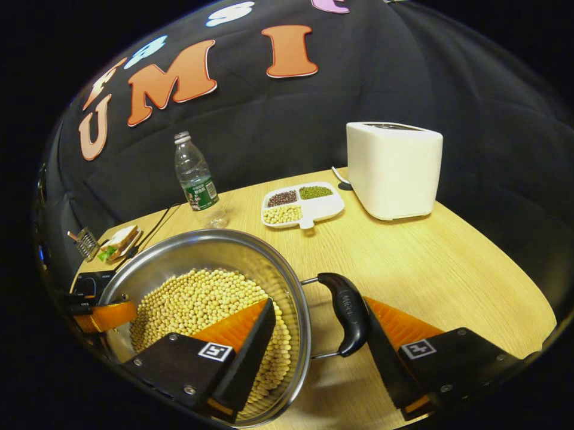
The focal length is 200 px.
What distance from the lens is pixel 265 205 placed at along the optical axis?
40.4cm

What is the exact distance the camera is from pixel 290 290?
12.8 cm

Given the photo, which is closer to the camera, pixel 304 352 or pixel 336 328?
pixel 304 352

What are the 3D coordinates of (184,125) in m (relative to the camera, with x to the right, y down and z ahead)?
(-0.344, -0.326, 0.487)

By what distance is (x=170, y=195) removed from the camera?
0.625 meters

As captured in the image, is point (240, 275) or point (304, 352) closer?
point (304, 352)

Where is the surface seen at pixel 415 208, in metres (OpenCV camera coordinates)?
(0.193, -0.013, 0.242)

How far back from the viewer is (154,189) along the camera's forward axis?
23.39 inches

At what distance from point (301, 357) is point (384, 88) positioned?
751 mm

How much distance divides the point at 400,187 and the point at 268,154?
46.8 centimetres

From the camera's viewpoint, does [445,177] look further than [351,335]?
Yes

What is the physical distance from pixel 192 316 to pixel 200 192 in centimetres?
24.1

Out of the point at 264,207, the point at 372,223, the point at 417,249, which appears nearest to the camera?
the point at 417,249

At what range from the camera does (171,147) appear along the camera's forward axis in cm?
52.1

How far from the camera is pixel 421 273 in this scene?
17.4 cm

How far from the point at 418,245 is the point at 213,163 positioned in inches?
24.49

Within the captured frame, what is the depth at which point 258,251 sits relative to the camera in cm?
18.2

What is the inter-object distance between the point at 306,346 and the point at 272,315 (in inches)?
2.03

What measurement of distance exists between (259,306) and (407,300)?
0.494 feet

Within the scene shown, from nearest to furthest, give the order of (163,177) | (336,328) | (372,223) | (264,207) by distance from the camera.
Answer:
(336,328), (372,223), (264,207), (163,177)

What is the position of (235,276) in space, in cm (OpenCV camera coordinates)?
(-6.7, 8.7, 22.4)

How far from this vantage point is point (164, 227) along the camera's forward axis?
0.437 meters

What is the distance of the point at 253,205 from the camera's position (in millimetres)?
441
